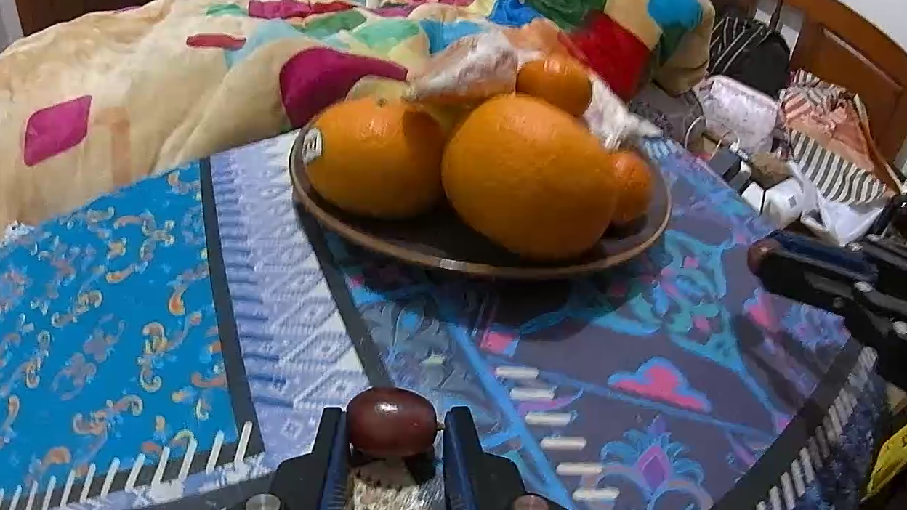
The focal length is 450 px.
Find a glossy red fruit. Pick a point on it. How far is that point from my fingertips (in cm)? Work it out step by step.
Where the fingertips would meet: pixel (398, 425), depth ≈ 13.1 cm
Glossy red fruit: pixel (389, 423), depth ≈ 11.8 cm
Forward = object depth − fingertip depth = 11.8 − 13.1 = -1.3 cm
Right of the fingertips ≈ -0.2 cm
Down from the fingertips ≈ -0.4 cm
Total distance = √(forward² + right² + down²) = √((-1.3)² + (-0.2)² + (-0.4)²) = 1.4 cm
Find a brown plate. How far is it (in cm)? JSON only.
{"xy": [469, 258], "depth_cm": 16.6}
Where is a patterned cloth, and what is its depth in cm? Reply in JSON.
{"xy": [107, 304], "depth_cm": 17.0}
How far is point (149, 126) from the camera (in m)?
0.372
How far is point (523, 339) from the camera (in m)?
0.160
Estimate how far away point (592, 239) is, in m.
0.148
